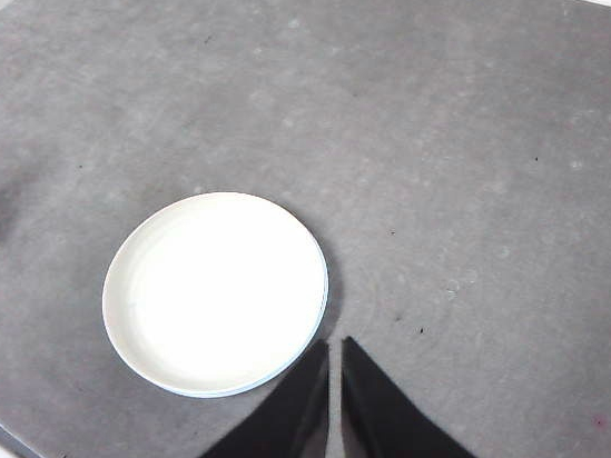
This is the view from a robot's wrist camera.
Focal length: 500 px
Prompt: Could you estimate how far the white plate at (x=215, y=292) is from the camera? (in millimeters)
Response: 495

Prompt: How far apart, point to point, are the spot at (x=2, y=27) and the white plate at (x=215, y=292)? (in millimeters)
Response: 581

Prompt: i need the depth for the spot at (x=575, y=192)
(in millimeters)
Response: 512

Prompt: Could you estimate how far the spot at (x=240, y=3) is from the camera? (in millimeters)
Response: 739

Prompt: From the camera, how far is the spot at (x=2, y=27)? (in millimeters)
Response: 772

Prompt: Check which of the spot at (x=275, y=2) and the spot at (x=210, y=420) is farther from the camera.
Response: spot at (x=275, y=2)

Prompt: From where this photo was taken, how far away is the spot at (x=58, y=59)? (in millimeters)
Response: 718

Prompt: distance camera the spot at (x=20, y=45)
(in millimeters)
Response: 744

